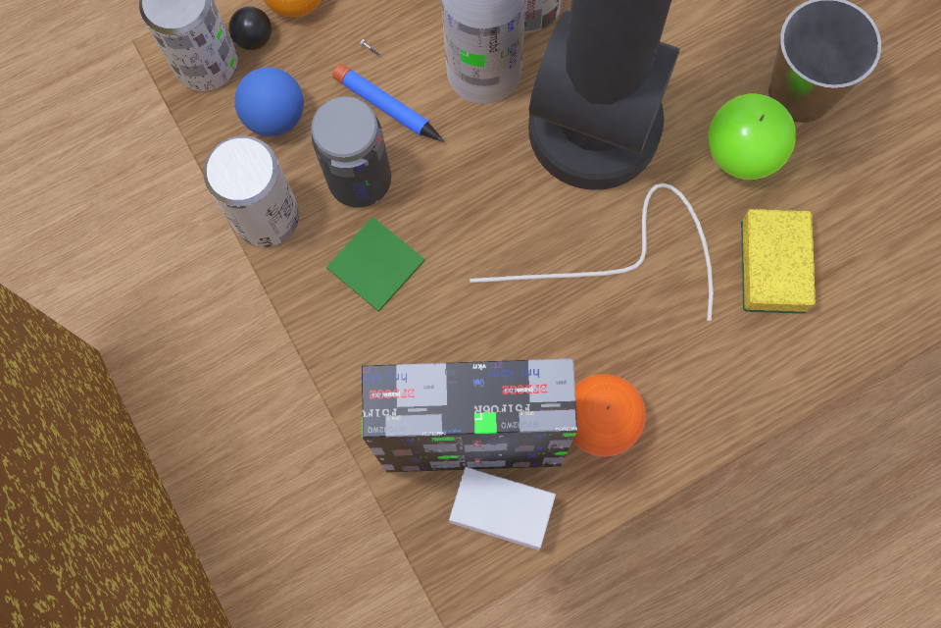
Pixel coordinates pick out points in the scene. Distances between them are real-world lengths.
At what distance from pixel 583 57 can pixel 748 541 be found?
1.074m

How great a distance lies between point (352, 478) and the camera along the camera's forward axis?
1800 mm

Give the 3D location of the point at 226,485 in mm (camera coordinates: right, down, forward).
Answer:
(-390, 274, 1801)

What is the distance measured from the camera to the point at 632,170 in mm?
1075

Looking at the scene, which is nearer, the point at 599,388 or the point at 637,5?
the point at 637,5

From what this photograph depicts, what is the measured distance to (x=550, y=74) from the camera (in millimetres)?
980

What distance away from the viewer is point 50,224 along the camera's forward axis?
1.922 m

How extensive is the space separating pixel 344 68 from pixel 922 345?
2.032ft

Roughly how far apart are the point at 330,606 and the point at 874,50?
1159mm

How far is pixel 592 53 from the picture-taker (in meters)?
0.902

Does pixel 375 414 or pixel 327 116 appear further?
pixel 327 116

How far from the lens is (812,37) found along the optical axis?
3.577ft

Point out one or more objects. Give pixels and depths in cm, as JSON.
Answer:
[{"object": "cup", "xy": [822, 56], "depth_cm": 111.0}, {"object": "jar", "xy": [351, 151], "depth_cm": 98.3}]

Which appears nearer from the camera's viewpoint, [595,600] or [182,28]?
[182,28]

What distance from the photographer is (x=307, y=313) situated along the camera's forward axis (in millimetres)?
1076

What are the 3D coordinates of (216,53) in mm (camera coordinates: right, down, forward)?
(-245, -250, 1083)

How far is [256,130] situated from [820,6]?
54.5 centimetres

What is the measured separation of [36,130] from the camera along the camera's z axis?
1968 millimetres
